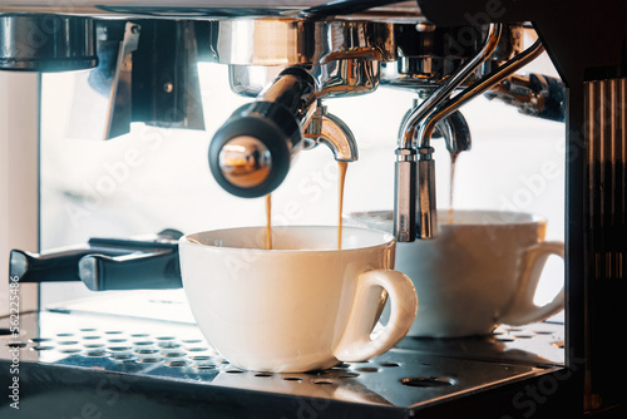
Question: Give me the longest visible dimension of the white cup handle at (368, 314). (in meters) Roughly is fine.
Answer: 0.04 m.

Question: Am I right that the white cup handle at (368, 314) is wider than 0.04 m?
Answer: No.

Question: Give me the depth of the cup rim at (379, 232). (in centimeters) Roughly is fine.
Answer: 65 cm.

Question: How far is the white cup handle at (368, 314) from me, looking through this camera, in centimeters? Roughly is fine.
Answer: 61 cm.

